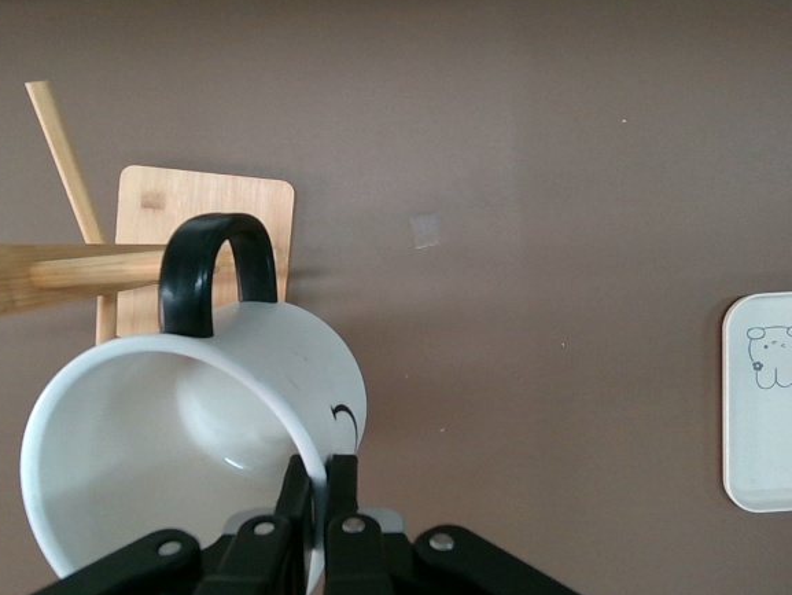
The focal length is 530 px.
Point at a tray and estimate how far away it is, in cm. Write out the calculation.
Location: (756, 333)
Edge pixels: (757, 294), (757, 511)
Size in pixels = 511 - 294 = 217 px
Physical size: about 21.7 cm
Distance = focal length * physical size / size in pixels = 530 * 21.7 / 217 = 53.0 cm
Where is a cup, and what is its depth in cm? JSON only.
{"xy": [170, 429], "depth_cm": 21.0}
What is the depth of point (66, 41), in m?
0.48
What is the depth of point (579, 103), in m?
0.50
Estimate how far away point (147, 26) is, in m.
0.48
